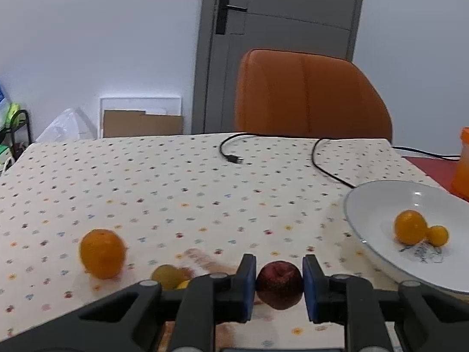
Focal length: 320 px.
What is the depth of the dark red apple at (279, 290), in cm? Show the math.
Physical span ≈ 2.0 cm
Edges: (279, 260), (279, 310)
Span in the image = 310 − 260 = 50 px
Depth = focal length × physical span ÷ span in the image = 320 × 2.0 ÷ 50 = 12.8 cm
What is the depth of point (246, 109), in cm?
61.1
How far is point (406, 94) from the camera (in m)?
1.337
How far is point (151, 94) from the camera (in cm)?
158.0
